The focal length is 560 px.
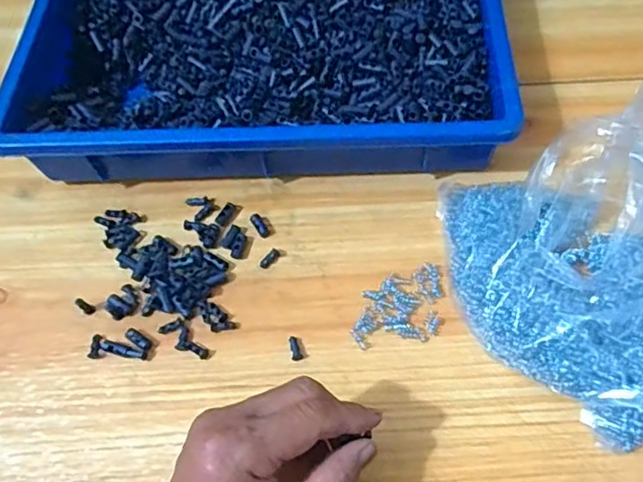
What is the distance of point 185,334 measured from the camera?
0.391 m

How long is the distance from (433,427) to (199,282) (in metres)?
0.189

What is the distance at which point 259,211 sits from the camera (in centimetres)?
43.7

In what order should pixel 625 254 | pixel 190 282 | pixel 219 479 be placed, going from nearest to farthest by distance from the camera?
pixel 219 479, pixel 625 254, pixel 190 282

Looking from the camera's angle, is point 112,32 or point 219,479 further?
point 112,32

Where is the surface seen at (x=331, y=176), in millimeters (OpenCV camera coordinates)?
(10, -50, 458)

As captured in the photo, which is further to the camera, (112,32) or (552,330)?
(112,32)

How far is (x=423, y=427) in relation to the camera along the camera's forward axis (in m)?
0.345

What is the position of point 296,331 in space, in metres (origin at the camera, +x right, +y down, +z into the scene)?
(-0.016, 0.063, 0.386)

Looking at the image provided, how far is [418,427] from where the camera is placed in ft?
1.135

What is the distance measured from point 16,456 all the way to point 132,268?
0.455 ft

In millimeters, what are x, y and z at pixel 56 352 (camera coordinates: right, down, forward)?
(-180, 78, 405)

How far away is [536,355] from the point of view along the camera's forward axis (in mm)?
328

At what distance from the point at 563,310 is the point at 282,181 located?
0.234m

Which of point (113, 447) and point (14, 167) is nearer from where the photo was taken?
point (113, 447)

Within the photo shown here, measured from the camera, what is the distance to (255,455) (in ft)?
0.842

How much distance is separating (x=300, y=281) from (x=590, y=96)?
11.41 inches

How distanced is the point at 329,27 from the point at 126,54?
178 mm

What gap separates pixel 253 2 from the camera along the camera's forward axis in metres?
0.484

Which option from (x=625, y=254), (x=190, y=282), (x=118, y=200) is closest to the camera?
(x=625, y=254)

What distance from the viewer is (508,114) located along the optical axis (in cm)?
38.5

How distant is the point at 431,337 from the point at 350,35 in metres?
0.241

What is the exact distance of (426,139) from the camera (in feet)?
1.283
